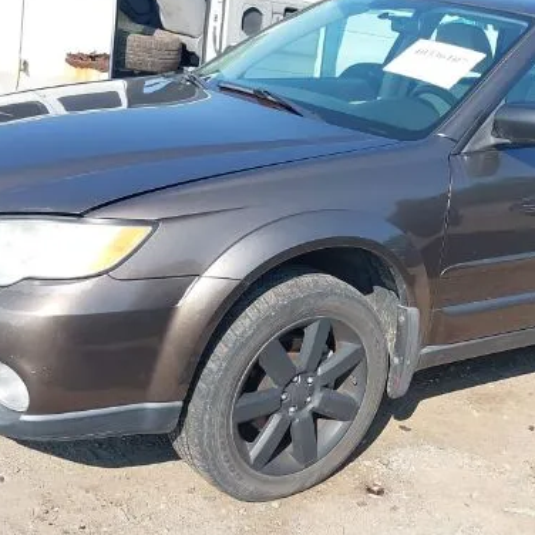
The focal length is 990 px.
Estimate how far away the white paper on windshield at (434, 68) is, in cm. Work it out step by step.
Endpoints: (383, 69), (485, 54)
Actual size ≈ 38.9 cm
Size in the image = √((485 - 383)² + (69 - 54)²) = 103 px
Depth = focal length × actual size / size in the image = 990 × 38.9 / 103 = 373.9 cm
